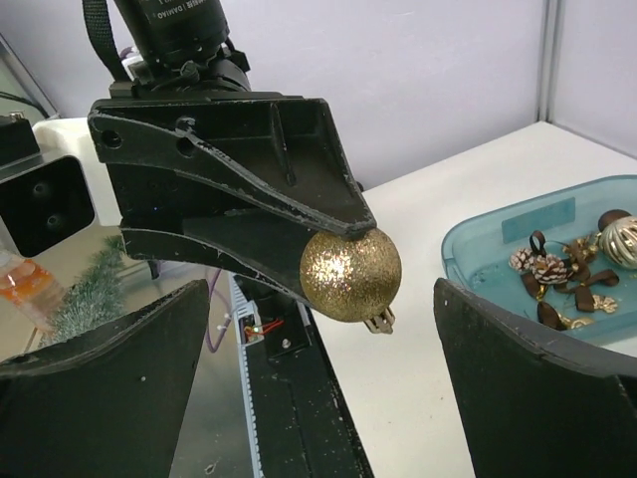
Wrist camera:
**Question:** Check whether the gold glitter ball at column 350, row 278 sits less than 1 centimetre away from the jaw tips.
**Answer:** No.

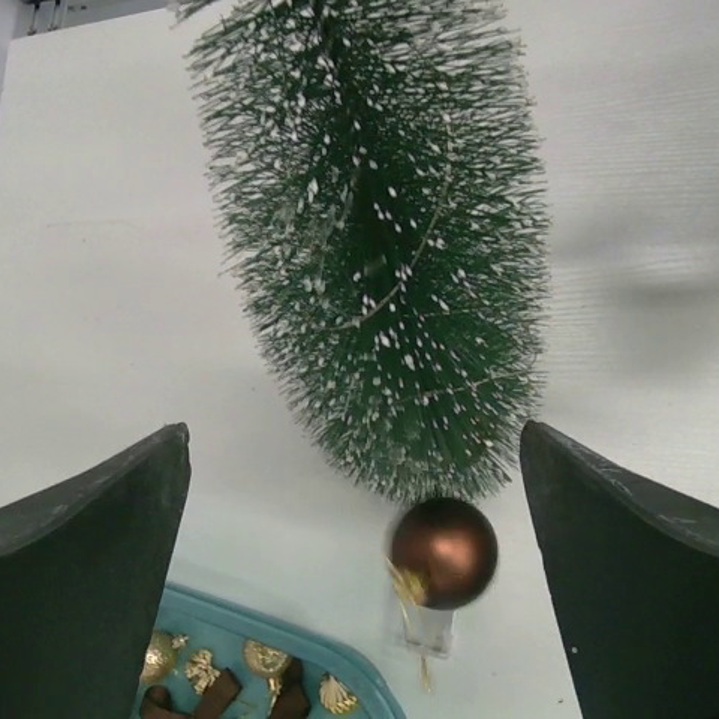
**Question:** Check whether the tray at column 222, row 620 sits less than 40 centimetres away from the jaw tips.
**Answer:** Yes.

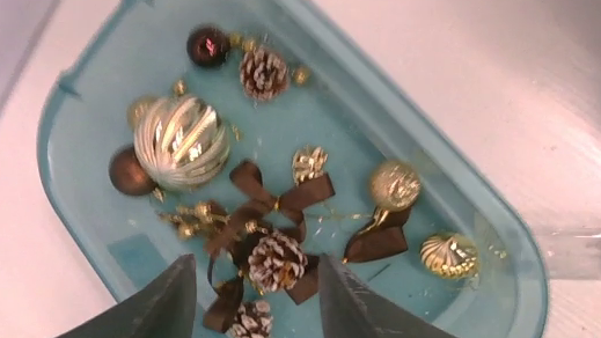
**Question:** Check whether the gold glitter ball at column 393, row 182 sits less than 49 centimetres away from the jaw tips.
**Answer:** Yes.

